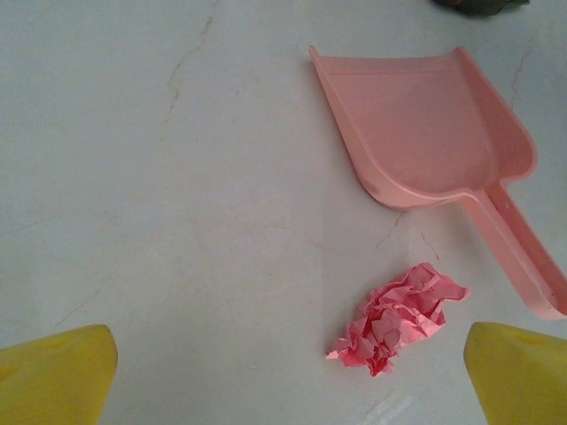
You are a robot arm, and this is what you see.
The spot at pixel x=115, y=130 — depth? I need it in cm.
18.7 centimeters.
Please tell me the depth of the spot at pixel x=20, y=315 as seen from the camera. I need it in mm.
148 millimeters.
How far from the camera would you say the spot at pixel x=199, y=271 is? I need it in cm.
17.5 centimeters.
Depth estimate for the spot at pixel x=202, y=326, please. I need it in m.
0.167 meters.
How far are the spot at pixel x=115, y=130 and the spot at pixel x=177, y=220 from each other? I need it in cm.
6.0 centimeters.
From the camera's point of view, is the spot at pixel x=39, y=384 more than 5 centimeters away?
Yes.
